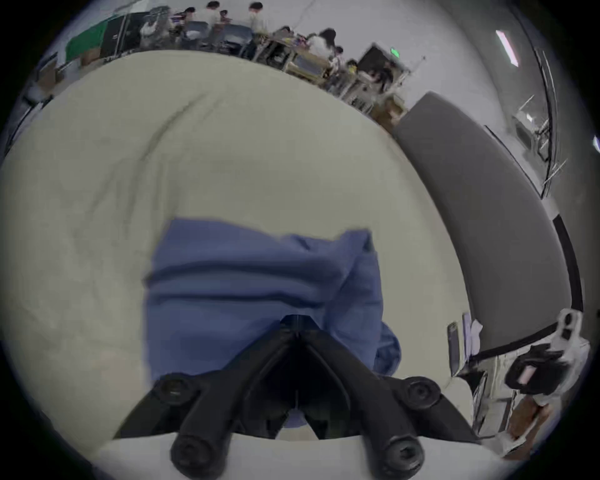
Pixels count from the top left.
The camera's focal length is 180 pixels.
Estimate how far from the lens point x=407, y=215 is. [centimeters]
approximately 44.1 centimeters
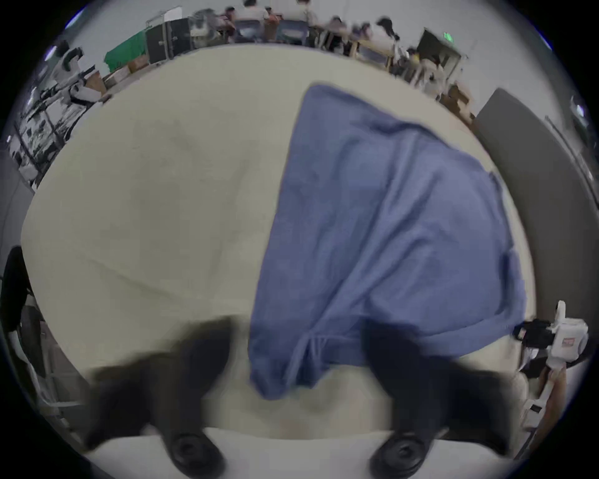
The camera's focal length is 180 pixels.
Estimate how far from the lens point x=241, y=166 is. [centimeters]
approximately 16.9 centimeters
